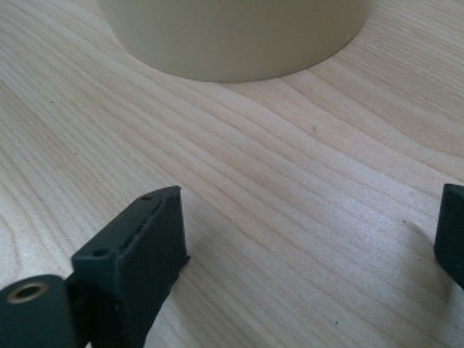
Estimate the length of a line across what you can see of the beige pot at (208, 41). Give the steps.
True size ~ 10.0 cm
Opposite edges: (120, 41), (348, 41)
Size in pixels = 348 - 120 = 228 px
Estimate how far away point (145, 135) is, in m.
0.124
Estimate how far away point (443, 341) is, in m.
0.089
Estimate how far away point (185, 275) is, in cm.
9.8
